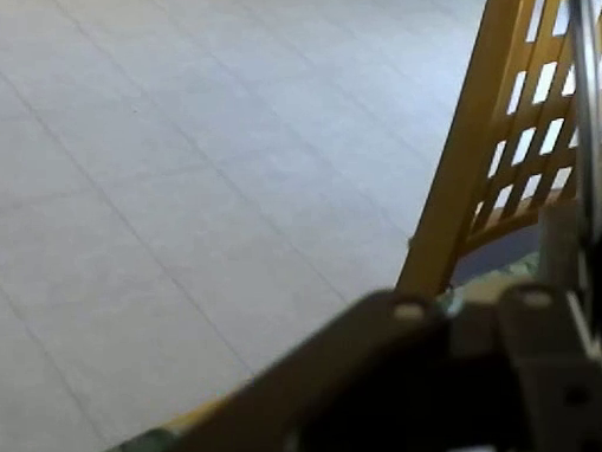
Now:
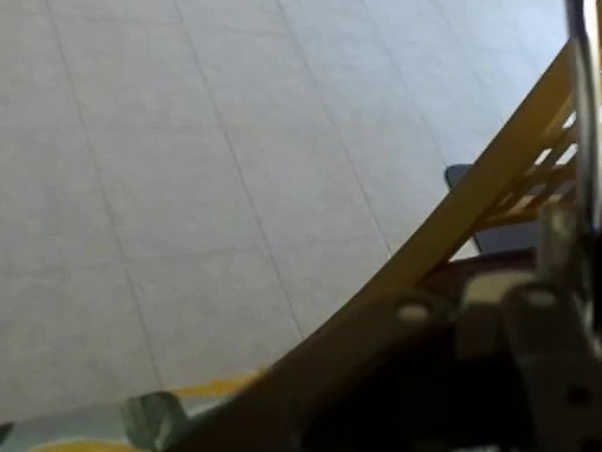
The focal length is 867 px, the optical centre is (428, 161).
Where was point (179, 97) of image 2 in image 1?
[113, 257]
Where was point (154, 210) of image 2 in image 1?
[122, 377]
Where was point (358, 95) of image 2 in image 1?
[297, 198]
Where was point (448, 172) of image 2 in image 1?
[412, 243]
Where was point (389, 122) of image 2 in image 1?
[336, 214]
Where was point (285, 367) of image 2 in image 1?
on the gripper
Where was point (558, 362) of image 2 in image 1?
on the gripper
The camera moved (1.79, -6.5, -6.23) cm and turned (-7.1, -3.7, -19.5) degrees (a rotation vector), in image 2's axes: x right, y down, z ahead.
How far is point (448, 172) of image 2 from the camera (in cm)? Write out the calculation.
In image 1: (412, 243)
Lens distortion: small
With the camera's turn undone = (412, 243) rotated by (7.1, 3.7, 19.5) degrees = (459, 137)
Disparity in y = 137 - 172 = -35 px
Pixels from centre = 137 - 161 = -24 px
Depth = (focal length * move down - pixels from centre * move ahead) / disparity = (867 * (-6.5) - (-24) * (-6.23)) / (-35) = (-5635.5 - 149.52) / (-35) = -5785.02 / (-35) = 165.3 cm
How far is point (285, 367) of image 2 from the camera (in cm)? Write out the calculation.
In image 1: it moves with the camera, so can't triangulate
Estimated depth: about 11.0 cm
